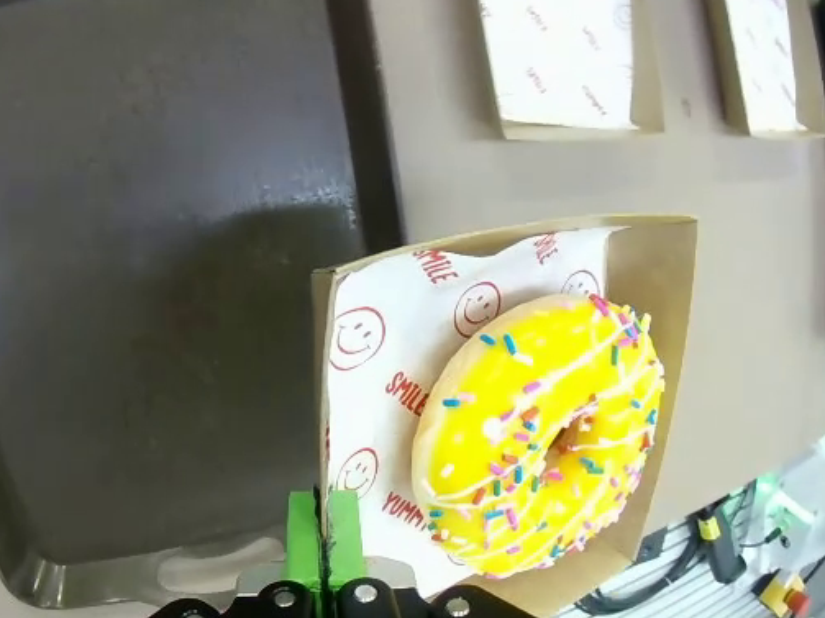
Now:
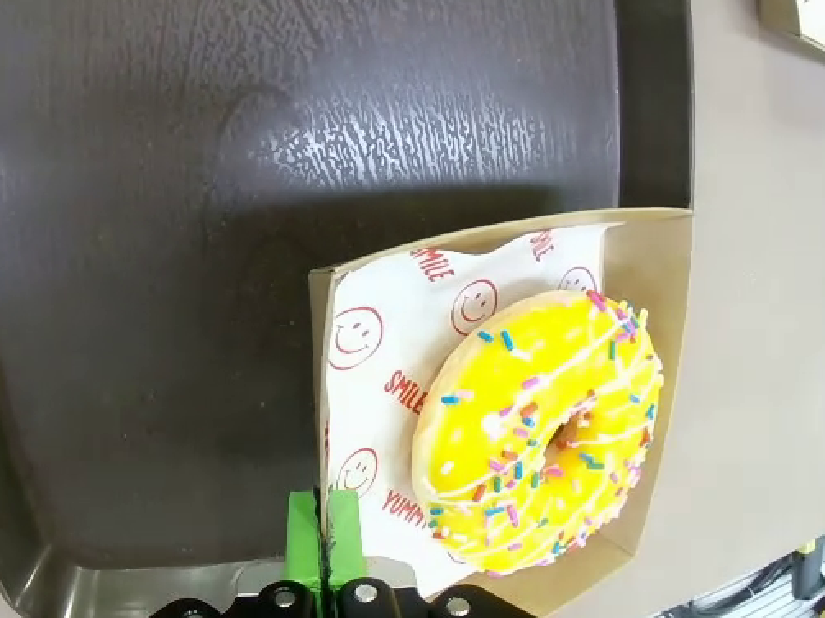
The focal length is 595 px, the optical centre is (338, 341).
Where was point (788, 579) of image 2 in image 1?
[707, 566]
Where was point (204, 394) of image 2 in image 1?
[118, 434]
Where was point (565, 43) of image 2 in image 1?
[318, 183]
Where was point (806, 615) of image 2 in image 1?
[746, 598]
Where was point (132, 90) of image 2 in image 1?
[54, 255]
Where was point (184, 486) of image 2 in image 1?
[113, 496]
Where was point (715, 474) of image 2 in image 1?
hidden
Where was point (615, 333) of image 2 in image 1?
moved
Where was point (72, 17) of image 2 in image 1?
[14, 211]
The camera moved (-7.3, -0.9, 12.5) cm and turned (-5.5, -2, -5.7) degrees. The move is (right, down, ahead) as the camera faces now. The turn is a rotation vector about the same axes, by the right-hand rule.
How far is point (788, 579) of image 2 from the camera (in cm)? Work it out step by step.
Same point in image 1: (707, 566)
Lens distortion: too large to triangulate
Depth ≈ 60.3 cm
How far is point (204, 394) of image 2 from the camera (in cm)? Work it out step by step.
Same point in image 1: (118, 434)
Lens distortion: too large to triangulate
Depth ≈ 21.7 cm
